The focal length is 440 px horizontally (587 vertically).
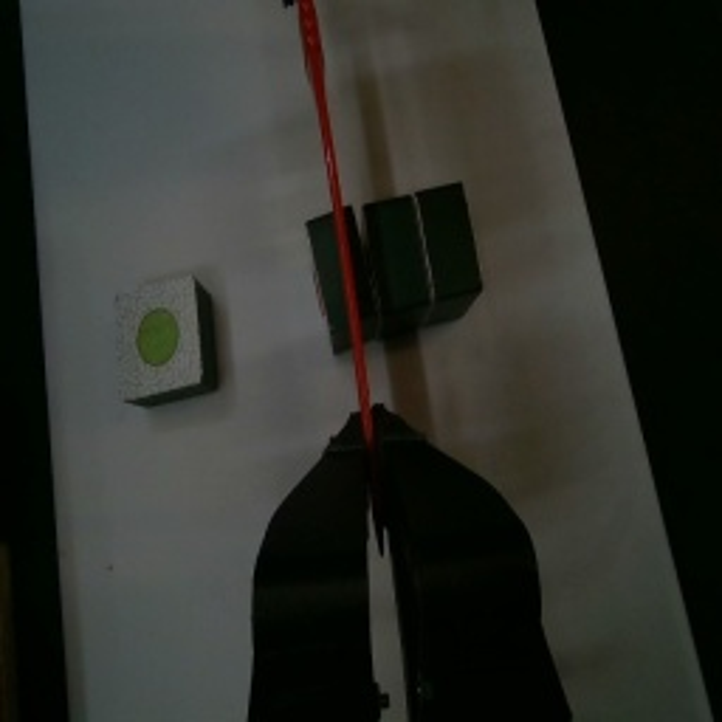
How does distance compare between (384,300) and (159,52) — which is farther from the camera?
(159,52)

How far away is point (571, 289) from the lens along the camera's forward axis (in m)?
0.211

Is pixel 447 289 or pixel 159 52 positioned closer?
pixel 447 289

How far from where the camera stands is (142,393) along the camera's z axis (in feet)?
0.610

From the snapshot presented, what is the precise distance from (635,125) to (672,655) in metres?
0.191

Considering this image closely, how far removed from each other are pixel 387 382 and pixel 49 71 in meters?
0.224

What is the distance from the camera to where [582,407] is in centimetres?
20.2

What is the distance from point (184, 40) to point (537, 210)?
7.94 inches

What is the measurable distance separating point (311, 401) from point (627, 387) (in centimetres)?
14.9

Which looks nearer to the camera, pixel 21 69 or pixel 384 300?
pixel 384 300

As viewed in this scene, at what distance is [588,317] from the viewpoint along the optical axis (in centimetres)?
20.9

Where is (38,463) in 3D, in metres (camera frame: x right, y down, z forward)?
(-0.155, 0.036, 0.205)

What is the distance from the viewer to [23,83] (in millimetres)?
234

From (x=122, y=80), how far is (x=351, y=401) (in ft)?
0.597

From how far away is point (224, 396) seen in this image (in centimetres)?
20.8

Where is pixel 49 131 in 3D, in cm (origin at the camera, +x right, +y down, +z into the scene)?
(-16.8, -9.3, 23.0)

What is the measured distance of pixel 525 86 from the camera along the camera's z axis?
0.229 m

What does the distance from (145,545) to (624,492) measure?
220 millimetres

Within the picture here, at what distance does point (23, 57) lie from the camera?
0.236 m

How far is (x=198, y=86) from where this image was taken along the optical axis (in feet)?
0.767

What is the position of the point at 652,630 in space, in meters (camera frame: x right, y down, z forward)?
(0.126, 0.087, 0.187)
